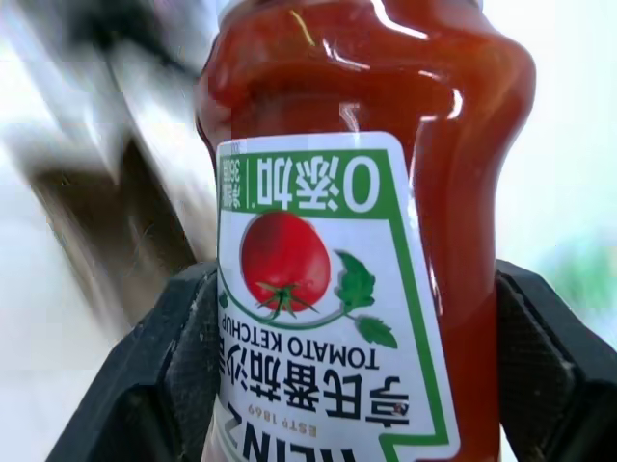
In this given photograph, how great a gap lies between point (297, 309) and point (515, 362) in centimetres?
4.3

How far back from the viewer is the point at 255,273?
69 millimetres

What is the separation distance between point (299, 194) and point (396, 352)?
0.031 meters

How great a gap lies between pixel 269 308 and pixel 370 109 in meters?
0.038

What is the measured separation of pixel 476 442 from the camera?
0.216ft

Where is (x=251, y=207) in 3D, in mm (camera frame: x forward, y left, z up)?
(69, 9, 4)

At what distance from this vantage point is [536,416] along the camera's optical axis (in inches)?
2.59

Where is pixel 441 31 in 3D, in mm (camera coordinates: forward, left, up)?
(62, -22, 33)

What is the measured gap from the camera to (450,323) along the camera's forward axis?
6.4cm

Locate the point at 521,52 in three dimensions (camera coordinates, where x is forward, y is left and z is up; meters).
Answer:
(0.068, -0.039, 0.032)

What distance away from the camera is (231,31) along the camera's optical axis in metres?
0.074

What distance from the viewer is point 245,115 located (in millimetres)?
70

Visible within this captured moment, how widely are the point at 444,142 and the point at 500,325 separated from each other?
3.9 centimetres

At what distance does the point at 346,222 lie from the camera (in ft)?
0.204

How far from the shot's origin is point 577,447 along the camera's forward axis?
0.196 ft

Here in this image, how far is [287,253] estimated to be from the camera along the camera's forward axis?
66 millimetres
